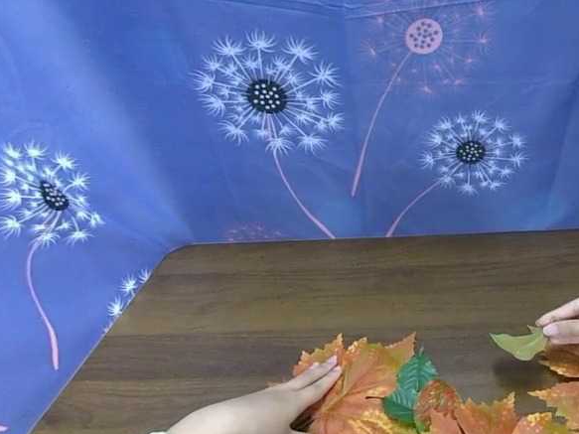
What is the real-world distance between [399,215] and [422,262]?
0.091m

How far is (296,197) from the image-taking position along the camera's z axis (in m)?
0.724

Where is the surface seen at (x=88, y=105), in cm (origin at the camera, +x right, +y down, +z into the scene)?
(-23.6, -15.0, 65.5)

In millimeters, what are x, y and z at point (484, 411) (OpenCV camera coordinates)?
(195, 222, 432)

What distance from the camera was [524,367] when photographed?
0.476 m

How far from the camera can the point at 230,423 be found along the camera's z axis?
16.03 inches

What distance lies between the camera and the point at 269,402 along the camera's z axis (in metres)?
0.447

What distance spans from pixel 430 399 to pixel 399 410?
4.1 cm

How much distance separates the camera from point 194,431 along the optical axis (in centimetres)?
39.5

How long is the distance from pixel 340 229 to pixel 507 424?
1.384ft

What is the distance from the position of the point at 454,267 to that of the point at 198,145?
1.351 ft

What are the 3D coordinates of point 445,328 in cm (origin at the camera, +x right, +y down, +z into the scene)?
(19.6, 16.0, 55.8)

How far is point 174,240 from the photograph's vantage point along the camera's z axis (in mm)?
829

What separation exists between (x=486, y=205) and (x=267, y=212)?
0.347 m

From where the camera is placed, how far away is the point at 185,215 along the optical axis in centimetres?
81.0

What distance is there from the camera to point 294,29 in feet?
1.783

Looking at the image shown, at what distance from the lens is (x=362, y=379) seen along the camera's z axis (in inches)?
20.02

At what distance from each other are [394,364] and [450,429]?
11.0 cm
